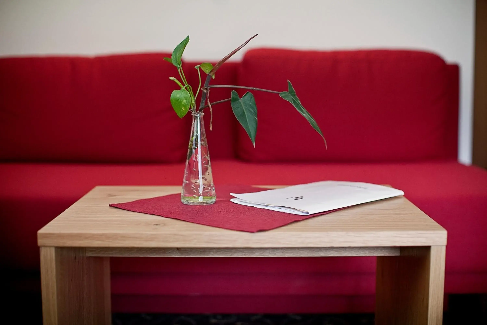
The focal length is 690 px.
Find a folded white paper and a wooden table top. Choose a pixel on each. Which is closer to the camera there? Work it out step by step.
Folded white paper: pixel (316, 197), depth ≈ 135.8 cm
Wooden table top: pixel (180, 233), depth ≈ 117.8 cm
Depths: 117.8 < 135.8
Closer to the camera: wooden table top
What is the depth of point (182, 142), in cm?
209.0
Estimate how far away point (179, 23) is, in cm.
232.5
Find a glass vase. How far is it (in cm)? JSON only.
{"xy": [197, 167], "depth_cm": 133.1}
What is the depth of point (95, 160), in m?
2.06
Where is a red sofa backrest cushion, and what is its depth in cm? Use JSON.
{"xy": [350, 106], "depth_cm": 201.8}
